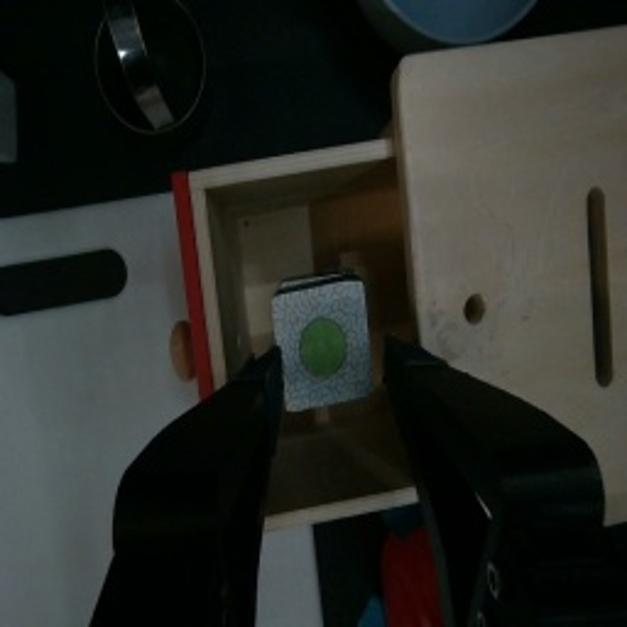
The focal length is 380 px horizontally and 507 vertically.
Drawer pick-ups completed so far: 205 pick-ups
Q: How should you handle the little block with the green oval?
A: Grip it gently by its sides.
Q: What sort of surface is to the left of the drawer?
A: It's a plain, pale grey or white surface with a dark, round-ended slot or strip on it.
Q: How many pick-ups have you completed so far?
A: 205 pick-ups
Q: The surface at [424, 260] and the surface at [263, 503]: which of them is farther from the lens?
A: the surface at [424, 260]
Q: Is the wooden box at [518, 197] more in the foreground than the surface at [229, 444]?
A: no
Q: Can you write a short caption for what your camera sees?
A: A gripper holds its two black fingers on either side of a small patterned block with a green oval, above an open wooden drawer.
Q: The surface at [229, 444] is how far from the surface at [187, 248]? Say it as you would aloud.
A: three inches
